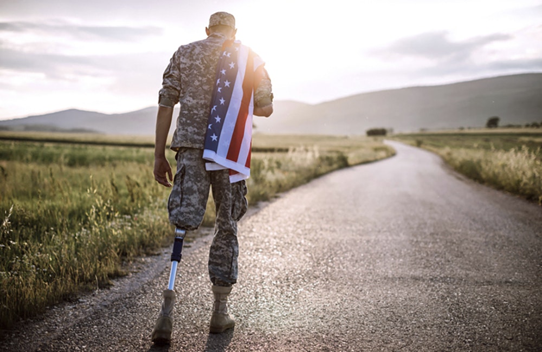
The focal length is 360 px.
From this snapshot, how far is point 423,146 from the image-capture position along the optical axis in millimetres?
58062

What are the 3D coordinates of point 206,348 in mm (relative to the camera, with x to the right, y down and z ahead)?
(-428, 1142, 2414)

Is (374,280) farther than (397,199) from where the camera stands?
No

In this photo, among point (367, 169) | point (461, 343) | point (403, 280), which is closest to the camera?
point (461, 343)

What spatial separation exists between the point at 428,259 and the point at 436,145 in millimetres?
57022

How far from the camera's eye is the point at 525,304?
319cm

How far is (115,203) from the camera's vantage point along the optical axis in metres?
6.32

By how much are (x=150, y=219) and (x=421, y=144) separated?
64.5 m

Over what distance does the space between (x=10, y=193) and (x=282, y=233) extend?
5.26 meters

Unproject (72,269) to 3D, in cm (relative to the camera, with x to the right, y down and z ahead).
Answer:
(-191, 90, 351)

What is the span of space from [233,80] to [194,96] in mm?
313

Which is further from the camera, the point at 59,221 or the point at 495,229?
the point at 495,229

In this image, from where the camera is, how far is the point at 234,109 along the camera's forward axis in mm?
2676

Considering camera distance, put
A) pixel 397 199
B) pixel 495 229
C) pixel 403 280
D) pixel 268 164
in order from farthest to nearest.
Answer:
pixel 268 164, pixel 397 199, pixel 495 229, pixel 403 280

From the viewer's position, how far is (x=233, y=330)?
2.71m

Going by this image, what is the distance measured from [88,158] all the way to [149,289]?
17737mm

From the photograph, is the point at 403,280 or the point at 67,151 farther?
the point at 67,151

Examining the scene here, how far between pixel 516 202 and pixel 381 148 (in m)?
35.6

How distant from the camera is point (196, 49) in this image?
272 cm

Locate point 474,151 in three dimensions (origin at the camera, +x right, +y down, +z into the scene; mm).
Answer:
(14579, -1767, 26141)

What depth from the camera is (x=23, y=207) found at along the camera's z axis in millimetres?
5387

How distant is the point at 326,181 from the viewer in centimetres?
1377

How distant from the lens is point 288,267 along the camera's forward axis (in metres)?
4.21
